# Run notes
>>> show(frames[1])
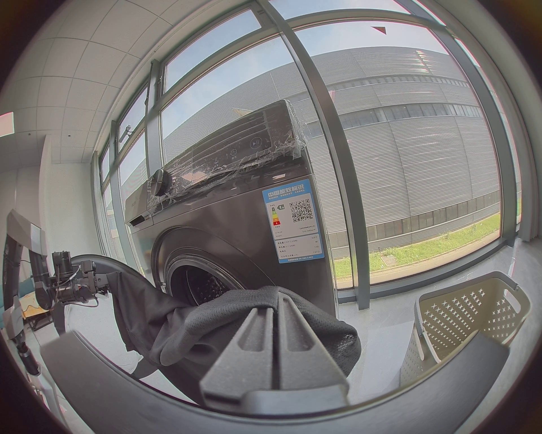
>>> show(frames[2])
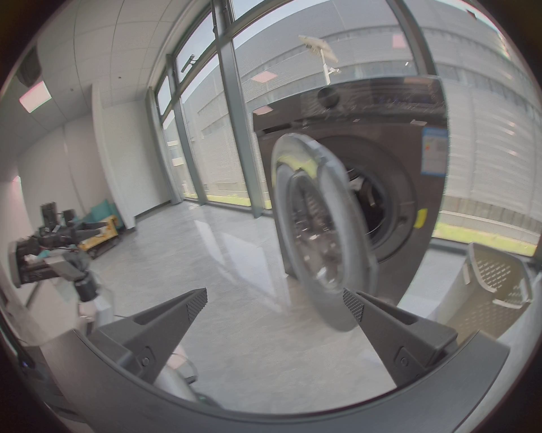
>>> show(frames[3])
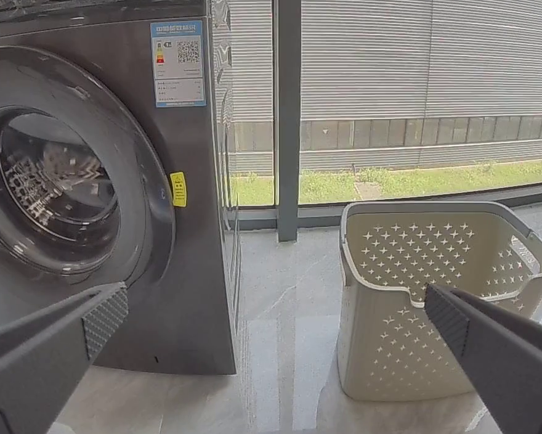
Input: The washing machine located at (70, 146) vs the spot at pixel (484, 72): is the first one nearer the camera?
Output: Yes
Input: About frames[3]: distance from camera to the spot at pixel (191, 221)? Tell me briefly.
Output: 47.2 cm.
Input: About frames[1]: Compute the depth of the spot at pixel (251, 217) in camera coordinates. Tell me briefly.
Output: Maybe 21.0 cm.
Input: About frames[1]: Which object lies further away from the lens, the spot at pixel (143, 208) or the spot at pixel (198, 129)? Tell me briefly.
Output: The spot at pixel (198, 129).
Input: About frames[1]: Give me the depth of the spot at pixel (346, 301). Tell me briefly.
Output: That's 75.2 cm.
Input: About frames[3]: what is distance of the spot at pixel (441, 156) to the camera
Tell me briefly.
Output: The spot at pixel (441, 156) sits about 112.0 cm away.
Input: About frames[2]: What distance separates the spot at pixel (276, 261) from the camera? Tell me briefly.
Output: Maybe 92.7 cm.
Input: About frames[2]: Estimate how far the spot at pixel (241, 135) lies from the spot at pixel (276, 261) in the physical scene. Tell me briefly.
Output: Around 113.9 cm, point to point.
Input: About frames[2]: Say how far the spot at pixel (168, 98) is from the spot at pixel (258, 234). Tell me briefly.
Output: 308.0 cm or so.
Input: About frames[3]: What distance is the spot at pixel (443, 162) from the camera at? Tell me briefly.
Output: It's roughly 113.2 cm from the lens.
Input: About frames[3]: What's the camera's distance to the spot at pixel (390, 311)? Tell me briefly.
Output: Around 47.9 cm.
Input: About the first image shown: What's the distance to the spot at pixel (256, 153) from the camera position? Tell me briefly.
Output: The spot at pixel (256, 153) sits about 18.5 cm away.
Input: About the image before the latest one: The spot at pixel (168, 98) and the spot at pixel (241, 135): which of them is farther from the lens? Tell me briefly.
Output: I think the spot at pixel (168, 98).
